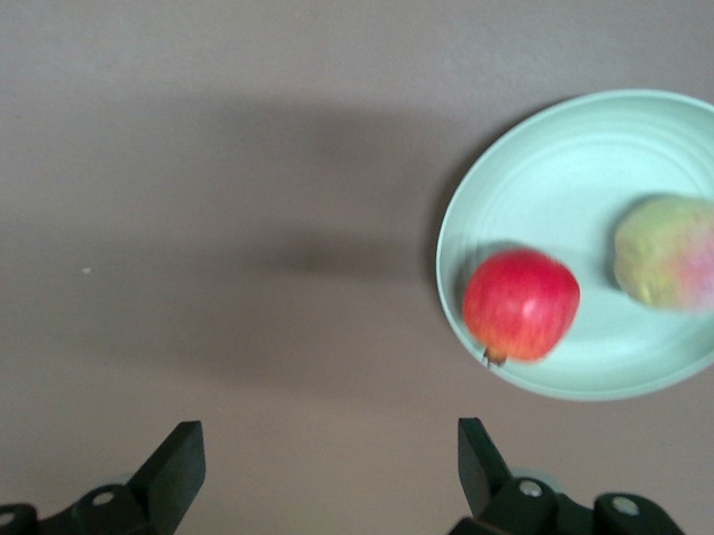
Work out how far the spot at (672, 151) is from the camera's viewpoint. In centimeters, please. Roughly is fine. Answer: 29 centimeters
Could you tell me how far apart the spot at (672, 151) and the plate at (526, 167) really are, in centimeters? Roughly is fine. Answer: 9 centimeters
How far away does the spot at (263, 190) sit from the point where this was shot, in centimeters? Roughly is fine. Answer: 35 centimeters
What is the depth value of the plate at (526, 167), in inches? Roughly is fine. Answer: 12 inches
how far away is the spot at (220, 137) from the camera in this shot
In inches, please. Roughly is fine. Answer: 13 inches
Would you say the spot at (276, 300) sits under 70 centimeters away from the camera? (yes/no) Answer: Yes
